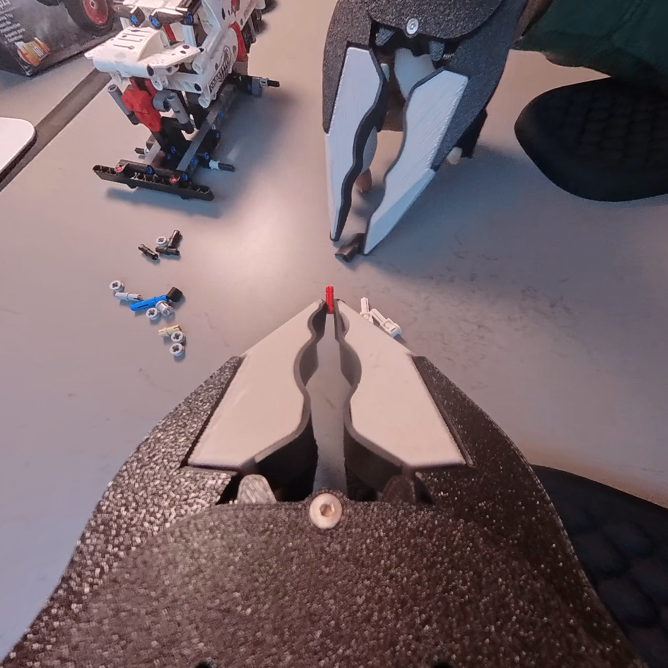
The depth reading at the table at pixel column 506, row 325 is 179 millimeters.
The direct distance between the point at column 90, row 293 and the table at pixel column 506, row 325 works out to 282 millimeters.
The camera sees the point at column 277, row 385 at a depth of 85 millimeters.
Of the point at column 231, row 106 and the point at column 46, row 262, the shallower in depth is the point at column 46, row 262.
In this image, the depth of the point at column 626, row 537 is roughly 118 millimeters.
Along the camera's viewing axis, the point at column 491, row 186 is 228 millimeters out.
